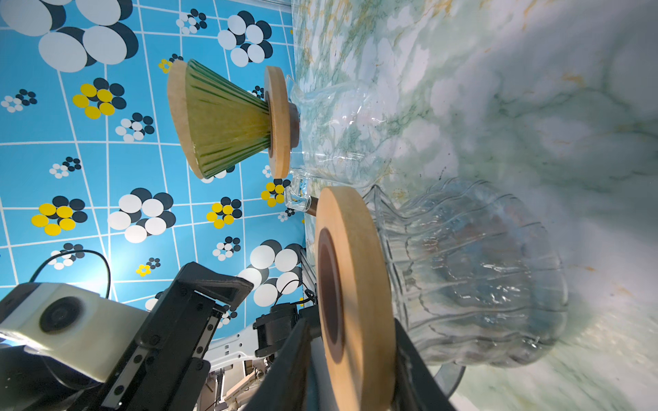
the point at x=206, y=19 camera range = 62.0 centimetres
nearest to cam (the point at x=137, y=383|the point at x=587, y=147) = the point at x=587, y=147
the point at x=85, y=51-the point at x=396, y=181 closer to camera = the point at x=396, y=181
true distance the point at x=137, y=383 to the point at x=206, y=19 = 76.8 centimetres
